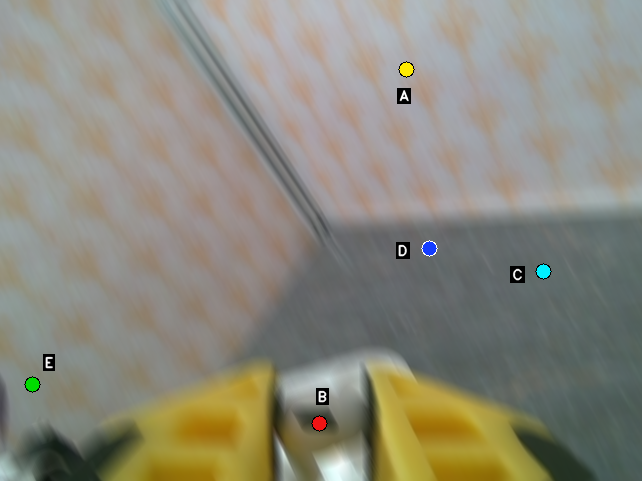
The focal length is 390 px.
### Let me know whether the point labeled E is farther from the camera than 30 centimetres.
yes

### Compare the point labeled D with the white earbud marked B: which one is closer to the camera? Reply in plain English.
The nearer one is the white earbud marked B.

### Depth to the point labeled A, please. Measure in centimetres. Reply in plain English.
Somewhere near 56.7 centimetres.

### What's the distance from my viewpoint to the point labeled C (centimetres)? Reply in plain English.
It's about 49.9 centimetres away.

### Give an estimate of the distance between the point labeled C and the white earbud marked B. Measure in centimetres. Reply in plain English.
It's about 50.1 centimetres.

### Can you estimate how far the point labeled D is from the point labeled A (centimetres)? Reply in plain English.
About 27.8 centimetres.

